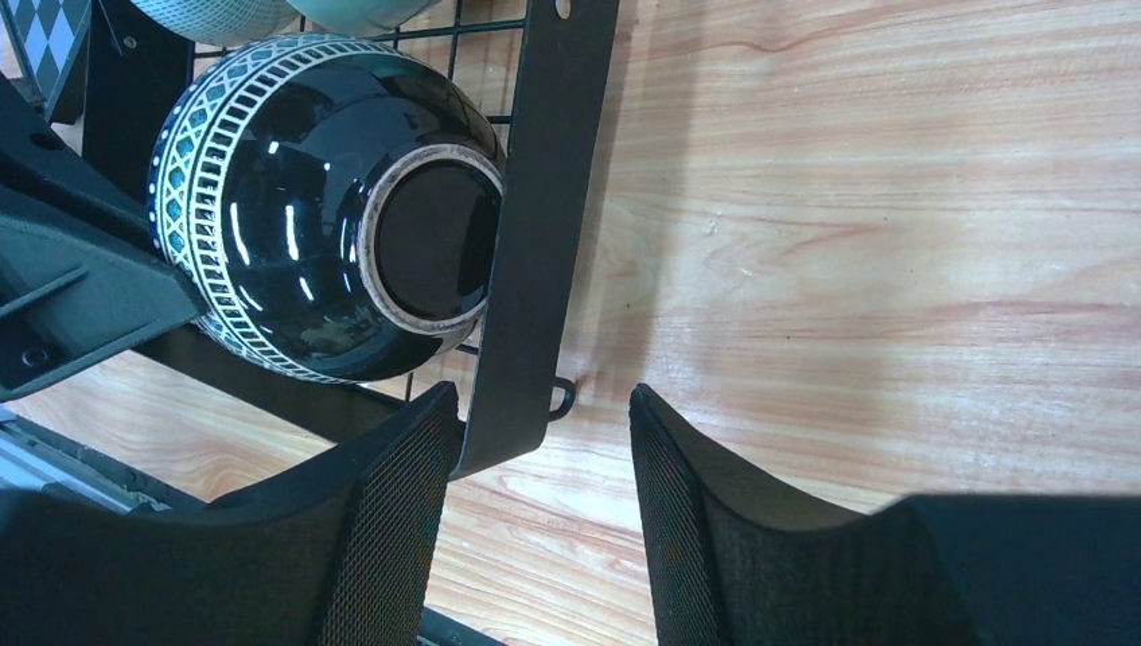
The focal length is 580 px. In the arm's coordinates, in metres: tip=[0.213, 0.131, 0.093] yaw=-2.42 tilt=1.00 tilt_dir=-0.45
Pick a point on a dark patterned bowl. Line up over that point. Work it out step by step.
Dark patterned bowl: at (326, 168)
Spot straight below the gripper: (662, 375)
Error right in the picture ~ -0.041 m
Error up in the picture ~ 0.058 m
Picture right, in the arm's axes = (cos(yaw), sin(yaw)) = (cos(-2.42), sin(-2.42)) = (-0.751, -0.661)
Picture up, in the arm's axes = (-sin(yaw), cos(yaw)) = (0.661, -0.751)
Move = error right * picture right + error up * picture up = -0.041 * (-0.751, -0.661) + 0.058 * (0.661, -0.751) = (0.069, -0.016) m
Goal = tip + move = (0.213, 0.131) + (0.069, -0.016) = (0.282, 0.115) m
Length of the move = sqrt(0.069**2 + (-0.016)**2) = 0.071 m
Lined up before moving (within 0.02 m)? 0.071 >= 0.02, so no
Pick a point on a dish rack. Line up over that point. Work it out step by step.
Dish rack: at (552, 181)
Spot straight below the gripper: (662, 375)
Error right in the picture ~ -0.014 m
Error up in the picture ~ 0.064 m
Picture right, in the arm's axes = (cos(yaw), sin(yaw)) = (cos(-2.42), sin(-2.42)) = (-0.751, -0.661)
Picture up, in the arm's axes = (-sin(yaw), cos(yaw)) = (0.661, -0.751)
Move = error right * picture right + error up * picture up = -0.014 * (-0.751, -0.661) + 0.064 * (0.661, -0.751) = (0.053, -0.039) m
Goal = tip + move = (0.213, 0.131) + (0.053, -0.039) = (0.266, 0.092) m
Length of the move = sqrt(0.053**2 + (-0.039)**2) = 0.066 m
Lined up before moving (within 0.02 m)? 0.066 >= 0.02, so no
